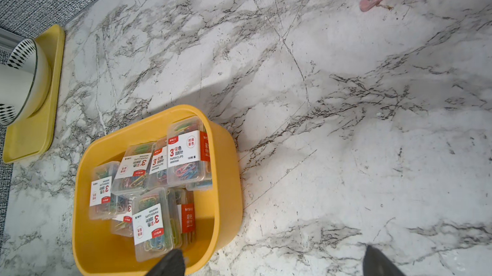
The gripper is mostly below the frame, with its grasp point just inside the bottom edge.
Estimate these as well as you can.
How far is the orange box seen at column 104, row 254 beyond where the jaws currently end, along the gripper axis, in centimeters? Approx. 14.1 centimeters
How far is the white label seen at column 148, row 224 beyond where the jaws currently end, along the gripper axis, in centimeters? Approx. 12.6 centimeters
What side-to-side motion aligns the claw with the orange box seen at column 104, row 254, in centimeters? Left 23.7 centimeters
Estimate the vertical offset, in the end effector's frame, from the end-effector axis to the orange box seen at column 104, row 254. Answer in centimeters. Down 18.2 centimeters
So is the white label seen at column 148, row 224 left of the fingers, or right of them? Left
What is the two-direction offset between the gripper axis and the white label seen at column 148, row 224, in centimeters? Left 15.0 centimeters / down 11.2 centimeters
